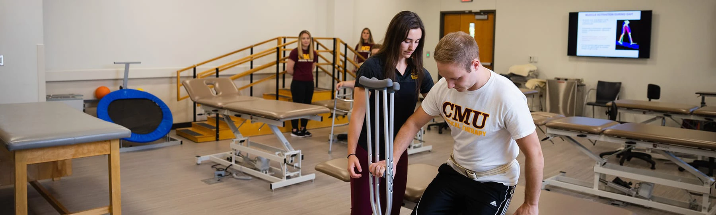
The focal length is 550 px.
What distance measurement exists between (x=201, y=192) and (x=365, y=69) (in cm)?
250

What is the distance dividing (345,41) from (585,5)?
12.2 ft

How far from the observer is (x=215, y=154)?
518cm

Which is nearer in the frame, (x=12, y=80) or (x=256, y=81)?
(x=12, y=80)

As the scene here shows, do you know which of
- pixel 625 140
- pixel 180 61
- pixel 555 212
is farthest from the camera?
pixel 180 61

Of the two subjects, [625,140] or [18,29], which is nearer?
[625,140]

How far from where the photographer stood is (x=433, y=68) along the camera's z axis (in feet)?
34.1

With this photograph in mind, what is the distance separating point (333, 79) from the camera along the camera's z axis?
724 centimetres

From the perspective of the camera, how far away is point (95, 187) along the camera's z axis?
13.9 feet

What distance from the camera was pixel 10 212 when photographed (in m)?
3.60

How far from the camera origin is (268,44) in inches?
320

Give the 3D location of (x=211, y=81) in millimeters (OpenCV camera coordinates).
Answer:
(-1353, -244, 5086)

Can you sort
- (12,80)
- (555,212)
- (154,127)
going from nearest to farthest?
(555,212) < (12,80) < (154,127)

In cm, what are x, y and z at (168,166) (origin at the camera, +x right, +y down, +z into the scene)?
(-171, 53, 498)

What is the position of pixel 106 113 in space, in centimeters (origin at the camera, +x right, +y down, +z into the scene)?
(-255, 6, 558)

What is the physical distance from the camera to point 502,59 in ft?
30.6

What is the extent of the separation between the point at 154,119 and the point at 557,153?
431cm

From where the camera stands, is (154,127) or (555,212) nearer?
(555,212)

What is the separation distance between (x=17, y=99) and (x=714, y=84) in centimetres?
798

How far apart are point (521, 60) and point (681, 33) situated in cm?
234

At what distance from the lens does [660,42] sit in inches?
299

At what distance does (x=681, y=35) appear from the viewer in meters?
7.40

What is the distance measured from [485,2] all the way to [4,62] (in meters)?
7.18
